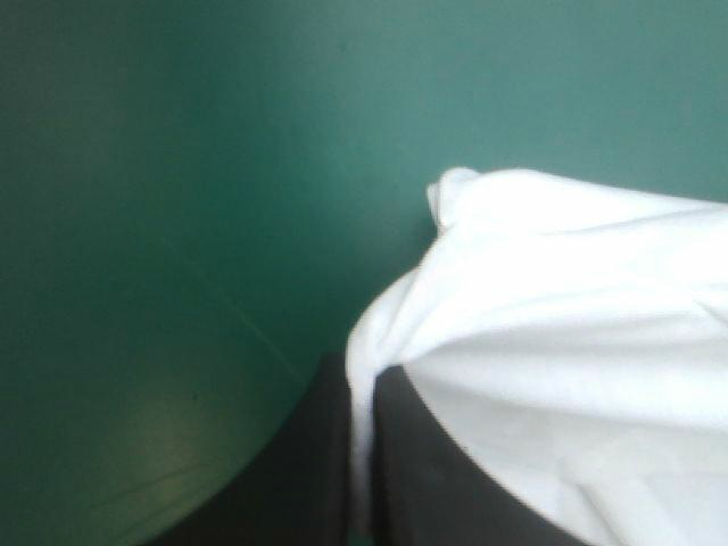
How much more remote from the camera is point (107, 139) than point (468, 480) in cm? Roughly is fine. 16
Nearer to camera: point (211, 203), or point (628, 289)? point (628, 289)
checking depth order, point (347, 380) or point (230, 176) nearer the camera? point (347, 380)
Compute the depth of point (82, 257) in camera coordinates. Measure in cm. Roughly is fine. 23
